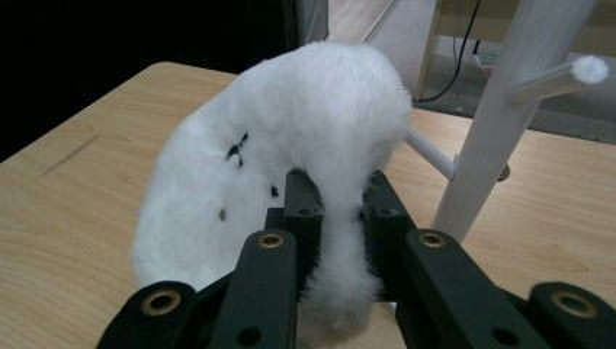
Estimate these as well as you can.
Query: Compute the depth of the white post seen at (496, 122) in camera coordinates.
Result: 12.8 cm
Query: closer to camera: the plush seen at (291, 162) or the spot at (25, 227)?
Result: the plush seen at (291, 162)
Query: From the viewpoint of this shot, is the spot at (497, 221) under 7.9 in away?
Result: nope
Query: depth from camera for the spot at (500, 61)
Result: 11.8 cm
